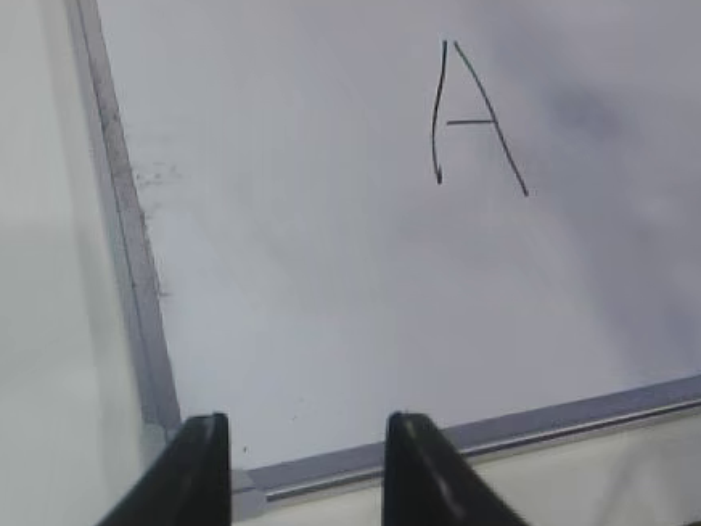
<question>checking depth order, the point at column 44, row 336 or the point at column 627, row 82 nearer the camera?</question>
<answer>the point at column 44, row 336</answer>
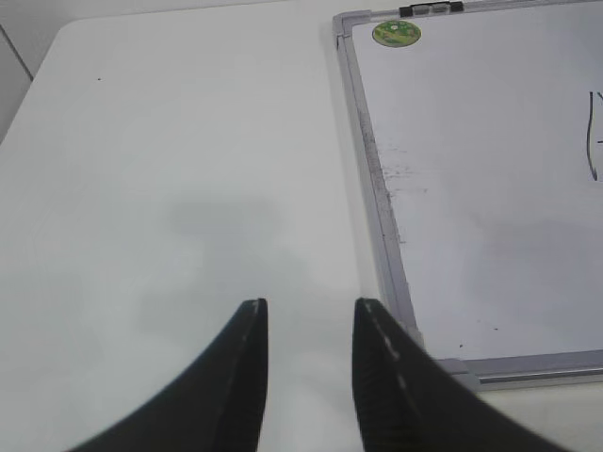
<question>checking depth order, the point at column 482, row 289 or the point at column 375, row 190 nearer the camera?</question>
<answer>the point at column 482, row 289</answer>
